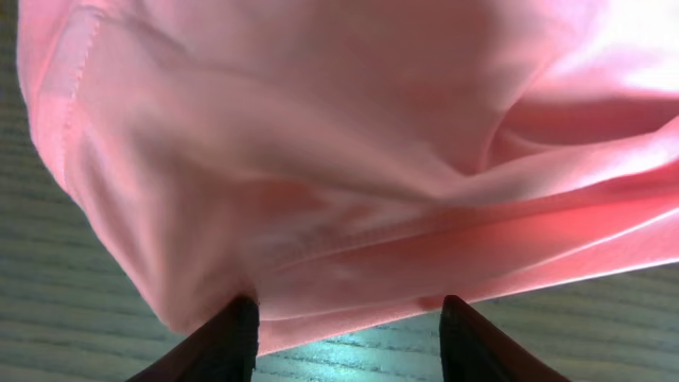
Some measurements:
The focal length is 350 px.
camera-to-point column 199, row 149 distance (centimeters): 9
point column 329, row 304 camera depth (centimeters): 10
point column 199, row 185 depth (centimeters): 9
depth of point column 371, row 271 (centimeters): 10
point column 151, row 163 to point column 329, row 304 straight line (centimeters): 6
